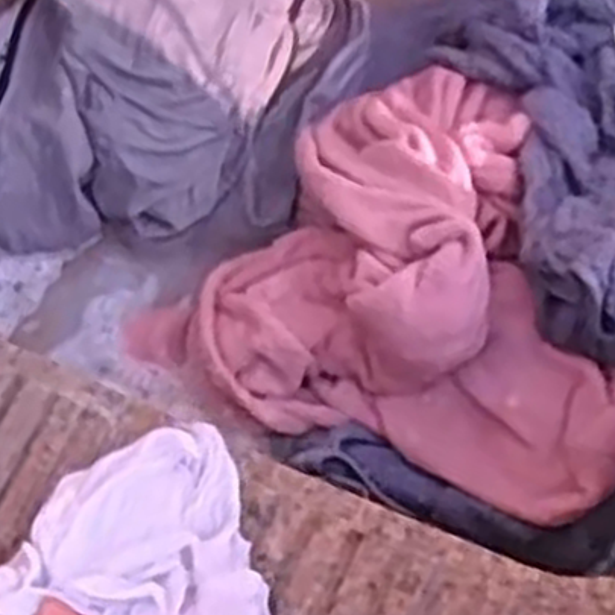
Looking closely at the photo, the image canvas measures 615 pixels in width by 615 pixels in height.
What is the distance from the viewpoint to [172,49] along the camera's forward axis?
0.651 m

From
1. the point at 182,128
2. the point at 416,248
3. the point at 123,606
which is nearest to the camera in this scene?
the point at 123,606

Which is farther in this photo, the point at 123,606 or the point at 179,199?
the point at 179,199

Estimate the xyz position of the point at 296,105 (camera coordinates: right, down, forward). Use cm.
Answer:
(-0.7, -12.3, 71.4)

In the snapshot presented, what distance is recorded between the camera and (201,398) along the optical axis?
2.161ft

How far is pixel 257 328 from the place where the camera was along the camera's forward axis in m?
0.632

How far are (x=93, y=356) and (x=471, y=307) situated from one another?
221mm

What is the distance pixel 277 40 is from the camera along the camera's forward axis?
0.693 meters

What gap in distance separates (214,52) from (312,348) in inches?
7.02

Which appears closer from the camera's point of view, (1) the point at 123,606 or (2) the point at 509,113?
(1) the point at 123,606

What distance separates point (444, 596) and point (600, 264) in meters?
0.176

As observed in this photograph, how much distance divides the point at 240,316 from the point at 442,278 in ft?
0.390

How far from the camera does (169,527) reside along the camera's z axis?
1.615 feet

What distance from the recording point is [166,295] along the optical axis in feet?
2.234

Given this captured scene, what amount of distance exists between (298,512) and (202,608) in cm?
7.4

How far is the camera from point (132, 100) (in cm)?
65.8

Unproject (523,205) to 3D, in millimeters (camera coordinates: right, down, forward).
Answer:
(115, -54, 633)

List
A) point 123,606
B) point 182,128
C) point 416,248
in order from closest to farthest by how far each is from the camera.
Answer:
point 123,606
point 416,248
point 182,128

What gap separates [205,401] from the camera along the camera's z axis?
65.6 cm

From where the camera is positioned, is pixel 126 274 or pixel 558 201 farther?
pixel 126 274

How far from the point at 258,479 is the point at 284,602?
2.29 inches

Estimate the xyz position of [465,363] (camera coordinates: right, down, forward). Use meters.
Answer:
(0.083, 0.030, 0.623)

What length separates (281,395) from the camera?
63.5 centimetres
